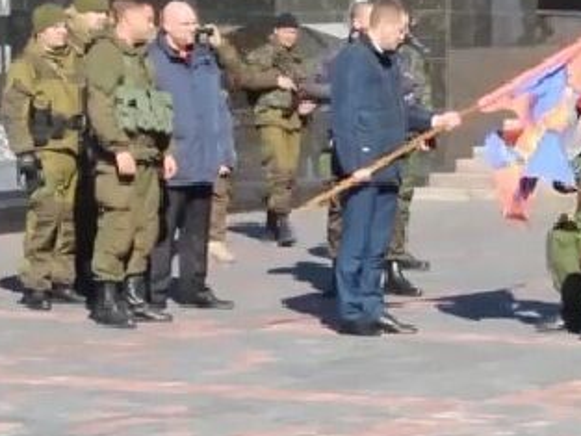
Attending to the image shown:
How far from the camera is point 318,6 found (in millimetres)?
24491

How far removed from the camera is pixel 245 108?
71.5ft

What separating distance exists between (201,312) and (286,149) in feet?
15.1

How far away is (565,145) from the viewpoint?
46.4 feet

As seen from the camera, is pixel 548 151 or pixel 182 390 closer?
pixel 182 390

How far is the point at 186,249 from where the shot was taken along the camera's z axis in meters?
14.6

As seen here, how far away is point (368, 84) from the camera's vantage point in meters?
13.2

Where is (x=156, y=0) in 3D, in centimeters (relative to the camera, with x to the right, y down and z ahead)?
(-82, -134, 1654)

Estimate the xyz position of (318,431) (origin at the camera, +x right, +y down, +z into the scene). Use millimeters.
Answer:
(105, 805, 10171)

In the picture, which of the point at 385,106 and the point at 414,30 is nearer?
the point at 385,106

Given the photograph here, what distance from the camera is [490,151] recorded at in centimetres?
1404

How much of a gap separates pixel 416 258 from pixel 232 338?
4.57m

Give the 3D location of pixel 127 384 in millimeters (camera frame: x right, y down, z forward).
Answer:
(-698, 714, 11500)

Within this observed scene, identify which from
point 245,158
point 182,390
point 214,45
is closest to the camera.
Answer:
point 182,390

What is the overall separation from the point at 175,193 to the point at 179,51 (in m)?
0.79

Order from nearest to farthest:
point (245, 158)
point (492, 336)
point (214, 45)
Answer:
point (492, 336), point (214, 45), point (245, 158)

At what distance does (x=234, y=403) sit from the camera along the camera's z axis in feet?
36.0

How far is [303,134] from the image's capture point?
67.1 feet

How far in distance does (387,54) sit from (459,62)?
10846 millimetres

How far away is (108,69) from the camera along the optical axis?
534 inches

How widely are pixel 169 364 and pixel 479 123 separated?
42.5 feet

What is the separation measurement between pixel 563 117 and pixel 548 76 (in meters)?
0.25

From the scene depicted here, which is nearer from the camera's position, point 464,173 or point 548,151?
point 548,151
